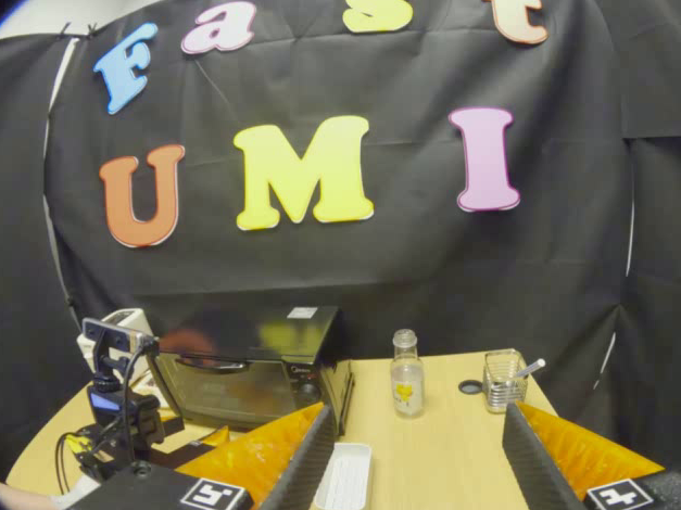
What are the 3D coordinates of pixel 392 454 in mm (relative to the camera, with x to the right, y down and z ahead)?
(69, 367, 477)

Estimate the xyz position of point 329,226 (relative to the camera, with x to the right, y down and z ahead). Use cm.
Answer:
(-2.9, -8.3, 88.6)

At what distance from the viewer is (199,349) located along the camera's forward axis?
562mm

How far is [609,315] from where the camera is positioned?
804 millimetres

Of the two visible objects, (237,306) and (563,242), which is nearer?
(563,242)

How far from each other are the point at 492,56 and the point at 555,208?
51.6 centimetres

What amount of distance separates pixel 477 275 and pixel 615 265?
17.16 inches

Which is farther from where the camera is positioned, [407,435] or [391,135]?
[391,135]

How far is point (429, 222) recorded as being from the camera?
843 mm

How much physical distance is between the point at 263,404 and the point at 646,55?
128.8 centimetres

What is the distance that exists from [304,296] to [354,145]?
18.15 inches

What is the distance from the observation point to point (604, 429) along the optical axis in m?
0.79

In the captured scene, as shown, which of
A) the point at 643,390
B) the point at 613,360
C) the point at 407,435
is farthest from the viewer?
the point at 613,360

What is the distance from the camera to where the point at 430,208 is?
837mm

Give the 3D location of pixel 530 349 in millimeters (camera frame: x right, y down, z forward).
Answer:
(544, 314, 867)

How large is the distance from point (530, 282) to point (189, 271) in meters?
0.96

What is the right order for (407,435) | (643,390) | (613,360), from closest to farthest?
(407,435) < (643,390) < (613,360)

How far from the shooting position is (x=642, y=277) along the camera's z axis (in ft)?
2.27

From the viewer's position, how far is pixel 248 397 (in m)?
0.55

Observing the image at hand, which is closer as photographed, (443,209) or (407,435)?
(407,435)

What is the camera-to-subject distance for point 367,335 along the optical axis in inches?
36.14

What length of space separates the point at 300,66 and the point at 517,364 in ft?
3.21

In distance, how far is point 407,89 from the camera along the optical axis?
803 mm
